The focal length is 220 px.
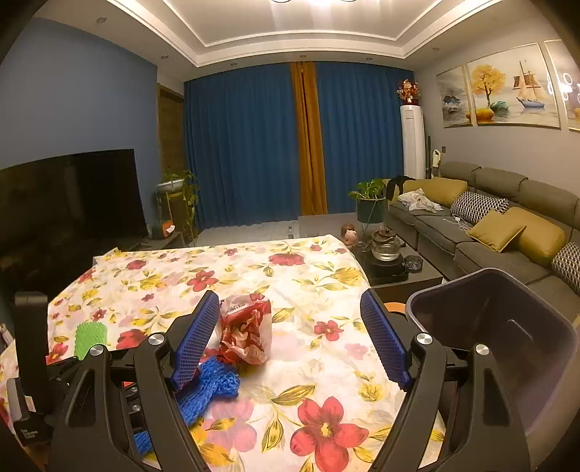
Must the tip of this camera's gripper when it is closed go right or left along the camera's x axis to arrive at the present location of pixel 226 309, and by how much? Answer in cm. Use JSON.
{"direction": "left", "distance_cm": 7.1}

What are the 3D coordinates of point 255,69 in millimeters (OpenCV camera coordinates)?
(-484, -2483, 2617)

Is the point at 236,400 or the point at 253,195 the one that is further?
the point at 253,195

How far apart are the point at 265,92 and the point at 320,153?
1.237 meters

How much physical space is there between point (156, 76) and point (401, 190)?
3.414m

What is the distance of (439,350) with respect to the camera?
2.42 inches

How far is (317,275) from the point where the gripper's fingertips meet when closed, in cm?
30.2

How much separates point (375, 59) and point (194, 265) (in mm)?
3556

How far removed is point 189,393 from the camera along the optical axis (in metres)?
0.178

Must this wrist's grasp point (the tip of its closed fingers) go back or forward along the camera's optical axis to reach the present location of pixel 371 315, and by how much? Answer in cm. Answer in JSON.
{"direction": "back", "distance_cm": 3.0}

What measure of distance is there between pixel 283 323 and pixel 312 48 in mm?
3223

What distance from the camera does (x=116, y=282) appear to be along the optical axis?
1.420 ft

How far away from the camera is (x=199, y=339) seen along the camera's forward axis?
85 mm

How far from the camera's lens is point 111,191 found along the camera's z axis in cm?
128.7

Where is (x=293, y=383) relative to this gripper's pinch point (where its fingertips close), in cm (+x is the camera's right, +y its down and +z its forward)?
(0.4, 11.9, 7.3)

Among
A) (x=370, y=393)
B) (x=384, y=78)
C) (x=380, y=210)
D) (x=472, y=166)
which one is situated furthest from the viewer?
(x=384, y=78)

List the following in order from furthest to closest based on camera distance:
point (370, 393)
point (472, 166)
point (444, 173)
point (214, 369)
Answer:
1. point (444, 173)
2. point (472, 166)
3. point (214, 369)
4. point (370, 393)

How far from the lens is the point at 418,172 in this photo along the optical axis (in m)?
2.760

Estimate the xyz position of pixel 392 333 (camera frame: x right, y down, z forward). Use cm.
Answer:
(4.2, 3.8, 7.7)

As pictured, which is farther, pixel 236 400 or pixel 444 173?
pixel 444 173

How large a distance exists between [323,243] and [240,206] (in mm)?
2883

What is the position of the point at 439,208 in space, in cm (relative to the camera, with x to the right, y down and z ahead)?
(158.1, -30.5, 194.2)

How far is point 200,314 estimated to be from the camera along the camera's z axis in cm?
9.1

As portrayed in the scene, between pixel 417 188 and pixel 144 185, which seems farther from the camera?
pixel 417 188

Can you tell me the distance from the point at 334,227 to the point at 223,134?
2312 mm

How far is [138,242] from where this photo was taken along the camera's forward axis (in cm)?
163.8

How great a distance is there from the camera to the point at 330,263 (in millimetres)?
467
